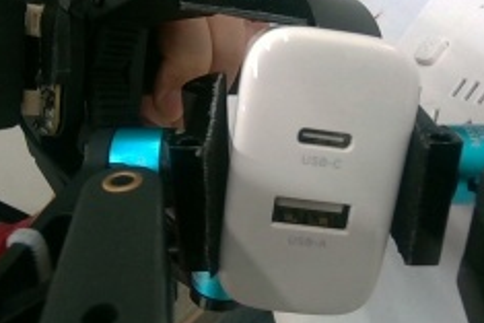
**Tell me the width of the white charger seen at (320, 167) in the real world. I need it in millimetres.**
~34 mm.

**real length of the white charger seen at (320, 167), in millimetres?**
~57 mm.

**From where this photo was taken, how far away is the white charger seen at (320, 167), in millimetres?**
~86 mm.

